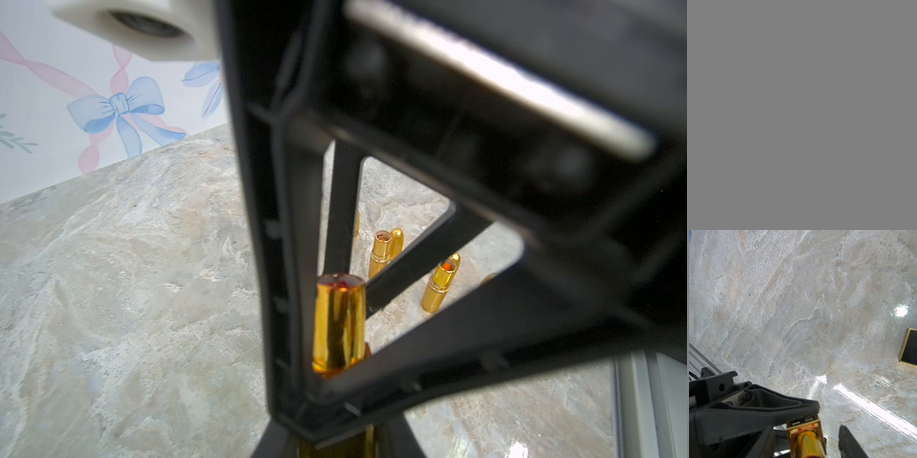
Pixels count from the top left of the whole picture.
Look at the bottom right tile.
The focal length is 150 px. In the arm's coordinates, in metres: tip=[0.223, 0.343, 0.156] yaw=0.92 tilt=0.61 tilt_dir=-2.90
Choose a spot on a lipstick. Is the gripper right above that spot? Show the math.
Lipstick: at (808, 447)
Going straight down, the gripper lands at: (809, 433)
Offset right in the image ~ 0.006 m
Offset up in the image ~ 0.002 m
Image right, in the arm's axes = (cos(yaw), sin(yaw)) = (cos(0.92), sin(0.92)) = (0.606, 0.796)
Image up, in the arm's axes = (-sin(yaw), cos(yaw)) = (-0.796, 0.606)
Move = offset right * image right + offset up * image up = 0.006 * (0.606, 0.796) + 0.002 * (-0.796, 0.606) = (0.002, 0.006) m
Goal = tip + move = (0.223, 0.343) + (0.002, 0.006) = (0.225, 0.349) m
Length of the move = sqrt(0.002**2 + 0.006**2) = 0.006 m
Lined up (within 0.02 m)? 0.006 < 0.02, so yes
